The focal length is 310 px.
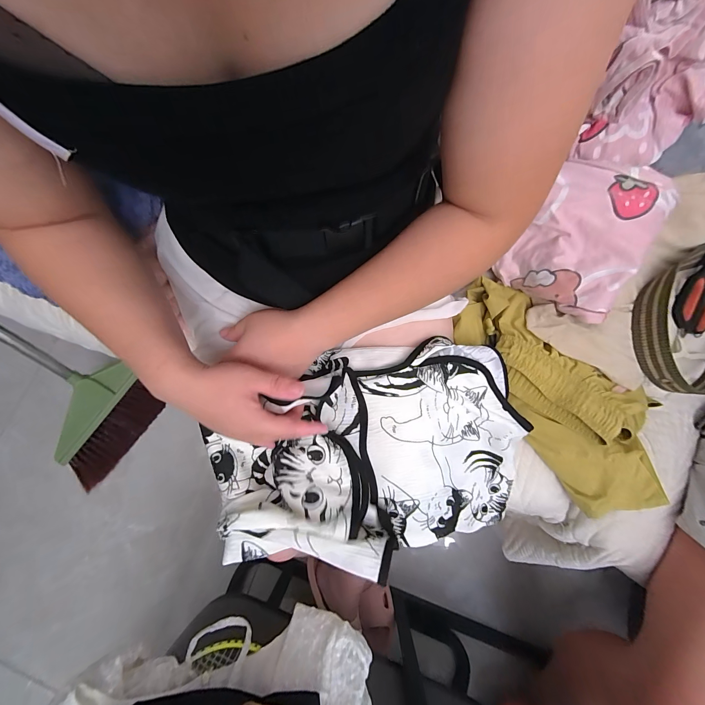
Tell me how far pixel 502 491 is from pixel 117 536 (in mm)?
935

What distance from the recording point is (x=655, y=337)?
0.386m

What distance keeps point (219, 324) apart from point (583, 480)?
1.608 feet

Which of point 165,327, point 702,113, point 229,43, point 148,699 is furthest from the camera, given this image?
point 702,113

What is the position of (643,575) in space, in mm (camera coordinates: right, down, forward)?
(419, 321, 443)

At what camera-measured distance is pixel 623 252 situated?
1.219 ft

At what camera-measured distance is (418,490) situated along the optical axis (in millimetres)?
357

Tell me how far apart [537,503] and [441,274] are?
36.5cm

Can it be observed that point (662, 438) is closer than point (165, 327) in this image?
No

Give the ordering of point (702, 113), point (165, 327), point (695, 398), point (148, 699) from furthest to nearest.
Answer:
point (695, 398)
point (702, 113)
point (148, 699)
point (165, 327)

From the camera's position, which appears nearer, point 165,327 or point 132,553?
point 165,327

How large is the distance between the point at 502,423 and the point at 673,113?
0.456 m

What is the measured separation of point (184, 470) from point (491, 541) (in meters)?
0.846

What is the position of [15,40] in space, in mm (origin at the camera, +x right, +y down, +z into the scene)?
(-136, -126, 125)

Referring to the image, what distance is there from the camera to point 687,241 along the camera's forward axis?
0.445m

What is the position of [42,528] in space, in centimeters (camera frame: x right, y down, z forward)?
(-80.7, 45.9, 80.3)

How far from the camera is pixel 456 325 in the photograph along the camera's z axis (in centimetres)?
42.3

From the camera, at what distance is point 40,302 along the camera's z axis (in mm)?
463

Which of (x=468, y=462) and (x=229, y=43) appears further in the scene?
(x=468, y=462)

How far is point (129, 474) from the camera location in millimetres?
827

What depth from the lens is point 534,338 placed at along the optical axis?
1.340ft

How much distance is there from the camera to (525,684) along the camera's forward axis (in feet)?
2.146

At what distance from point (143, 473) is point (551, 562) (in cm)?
95.2
